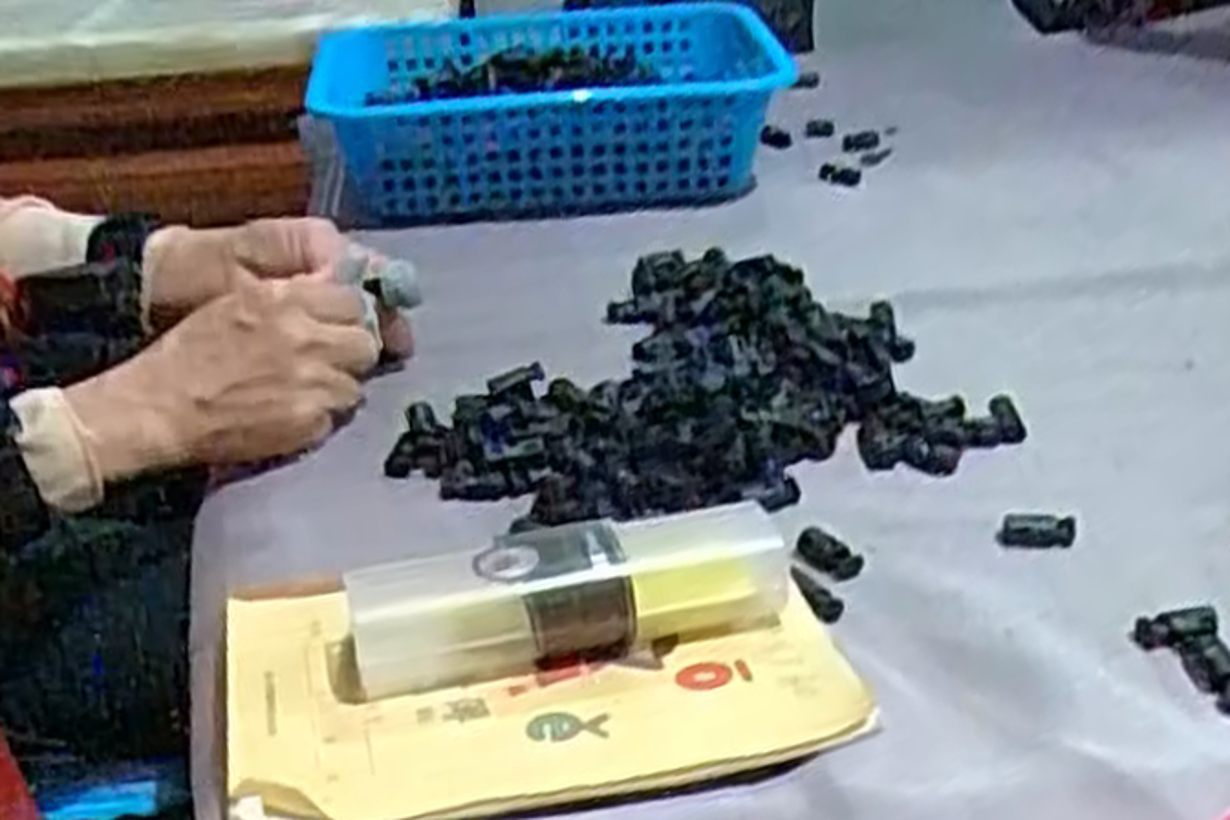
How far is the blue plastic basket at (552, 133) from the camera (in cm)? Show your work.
Edges: (304, 109), (795, 81)
Real span ≈ 33.2 cm
Span in the image = √((795 - 304)² + (109 - 81)²) = 492 px
Focal length ≈ 1430 px
Depth = focal length · real span / span in the image = 1430 · 33.2 / 492 = 96.5 cm
